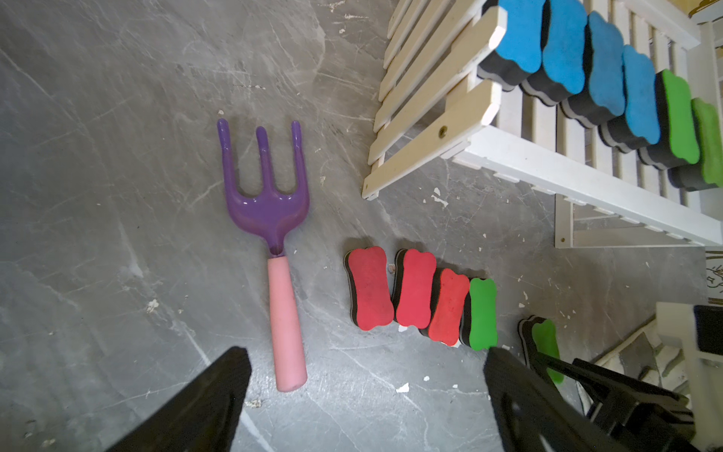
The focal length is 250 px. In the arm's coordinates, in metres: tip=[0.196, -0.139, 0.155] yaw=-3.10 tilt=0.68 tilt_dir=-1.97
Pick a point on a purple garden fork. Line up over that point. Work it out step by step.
Purple garden fork: pixel (270, 219)
Where the gripper would land: (310, 299)
Offset right in the picture ~ -0.038 m
Offset up in the picture ~ 0.069 m
Picture right, in the arm's axes = (cos(yaw), sin(yaw)) = (cos(-3.10), sin(-3.10)) = (-0.999, -0.042)
Picture up, in the arm's axes = (-sin(yaw), cos(yaw)) = (0.042, -0.999)
Move = offset right * picture right + offset up * picture up = -0.038 * (-0.999, -0.042) + 0.069 * (0.042, -0.999) = (0.041, -0.067) m
Target = tip + move = (0.196, -0.139) + (0.041, -0.067) = (0.237, -0.206) m
Distance to move = sqrt(0.041**2 + (-0.067)**2) = 0.079 m
Lined up before moving (within 0.02 m)? 0.079 >= 0.02, so no
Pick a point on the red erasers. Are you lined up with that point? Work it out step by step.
Red erasers: pixel (369, 293)
Where the gripper would land: (310, 299)
Offset right in the picture ~ 0.052 m
Offset up in the picture ~ 0.005 m
Picture right, in the arm's axes = (cos(yaw), sin(yaw)) = (cos(-3.10), sin(-3.10)) = (-0.999, -0.042)
Picture up, in the arm's axes = (-sin(yaw), cos(yaw)) = (0.042, -0.999)
Move = offset right * picture right + offset up * picture up = 0.052 * (-0.999, -0.042) + 0.005 * (0.042, -0.999) = (-0.052, -0.007) m
Target = tip + move = (0.196, -0.139) + (-0.052, -0.007) = (0.144, -0.146) m
Distance to move = sqrt((-0.052)**2 + (-0.007)**2) = 0.052 m
Lined up (within 0.02 m)? 0.052 >= 0.02, so no
